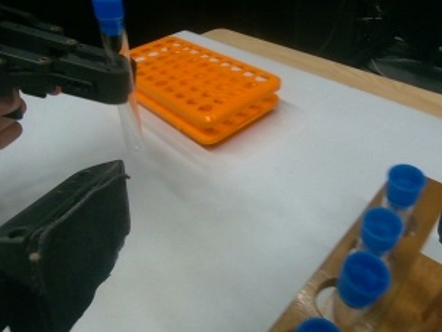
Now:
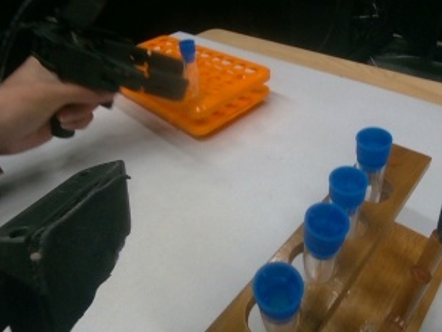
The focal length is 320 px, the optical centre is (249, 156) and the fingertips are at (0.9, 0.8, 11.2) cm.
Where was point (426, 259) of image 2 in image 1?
out of view
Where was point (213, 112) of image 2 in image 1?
[223, 121]
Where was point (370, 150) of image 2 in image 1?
[402, 190]
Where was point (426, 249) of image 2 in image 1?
out of view
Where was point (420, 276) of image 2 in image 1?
out of view
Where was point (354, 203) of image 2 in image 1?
[387, 247]
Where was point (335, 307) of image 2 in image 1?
out of view
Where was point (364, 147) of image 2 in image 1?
[396, 186]
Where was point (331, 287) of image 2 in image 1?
[361, 329]
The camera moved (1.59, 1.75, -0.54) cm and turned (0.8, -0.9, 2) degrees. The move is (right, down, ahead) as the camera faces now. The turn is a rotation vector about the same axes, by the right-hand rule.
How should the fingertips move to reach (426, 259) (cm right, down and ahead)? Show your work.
Match in image 1: out of view, so can't triangulate
Estimated depth ≈ 17.5 cm
Right of the camera = (x - centre x) * depth / focal length = (426 - 249) * 17.5 / 320 = 9.7 cm
Down from the camera = (y - centre y) * depth / focal length = (259 - 156) * 17.5 / 320 = 5.6 cm
From the fingertips = (right, down, depth) - fingertips = (9.7, 5.6, 17.5) - (0.9, 0.8, 11.2) = (8.8, 4.8, 6.3) cm
Is that point where the fingertips would close? no
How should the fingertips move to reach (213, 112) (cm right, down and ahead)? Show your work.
Match in image 1: (223, 121)
Lens distortion: small
With the camera's turn undone = (223, 121) rotated by (-0.8, 0.9, -2) degrees = (227, 126)
Shift in x = 227 - 213 = 14 px
Pixels from centre = 227 - 249 = -22 px
Depth = (focal length * move right - pixels from centre * move ahead) / shift = (320 * 1.59 - (-22) * (-0.54)) / 14 = (508.8 - 11.88) / 14 = 496.92 / 14 = 35.5 cm
Right of the camera = (x - centre x) * depth / focal length = (213 - 249) * 35.5 / 320 = -4.0 cm
Down from the camera = (y - centre y) * depth / focal length = (112 - 156) * 35.5 / 320 = -4.9 cm
From the fingertips = (right, down, depth) - fingertips = (-4.0, -4.9, 35.5) - (0.9, 0.8, 11.2) = (-4.9, -5.7, 24.3) cm
Is that point where the fingertips would close? no
